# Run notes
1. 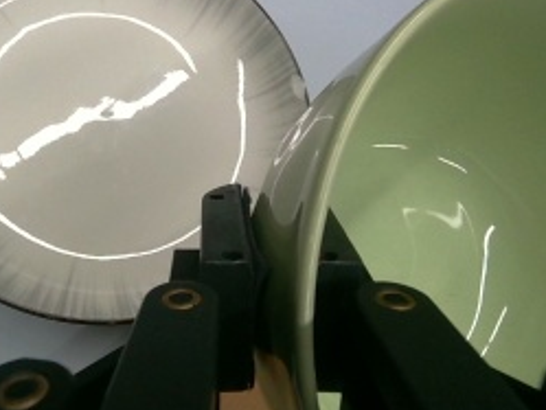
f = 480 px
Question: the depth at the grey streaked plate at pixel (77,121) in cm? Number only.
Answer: 25.5

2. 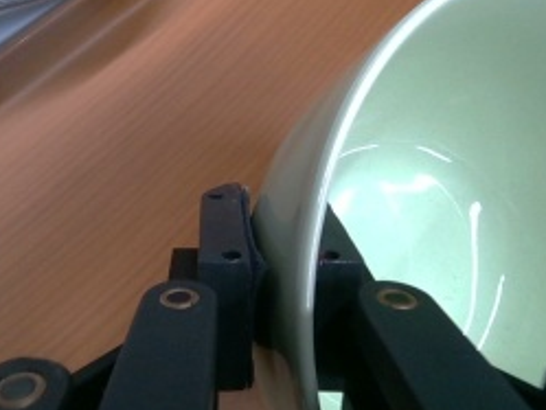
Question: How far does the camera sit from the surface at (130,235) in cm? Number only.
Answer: 15.5

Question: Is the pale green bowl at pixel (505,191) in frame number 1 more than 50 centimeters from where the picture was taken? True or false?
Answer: False

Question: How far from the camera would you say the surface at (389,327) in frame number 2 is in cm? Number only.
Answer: 7.0

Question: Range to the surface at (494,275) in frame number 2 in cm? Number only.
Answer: 19.6

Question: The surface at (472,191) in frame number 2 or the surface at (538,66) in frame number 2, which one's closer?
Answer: surface at (538,66) in frame number 2

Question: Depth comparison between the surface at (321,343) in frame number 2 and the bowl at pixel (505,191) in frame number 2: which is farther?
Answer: bowl at pixel (505,191) in frame number 2

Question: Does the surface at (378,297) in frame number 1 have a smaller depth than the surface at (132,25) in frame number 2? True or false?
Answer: True

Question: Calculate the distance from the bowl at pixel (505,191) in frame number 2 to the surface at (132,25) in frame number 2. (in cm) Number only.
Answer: 15.5

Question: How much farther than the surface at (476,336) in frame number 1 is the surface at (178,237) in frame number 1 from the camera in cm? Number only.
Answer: 6.6

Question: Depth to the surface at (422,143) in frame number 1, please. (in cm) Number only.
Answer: 18.6

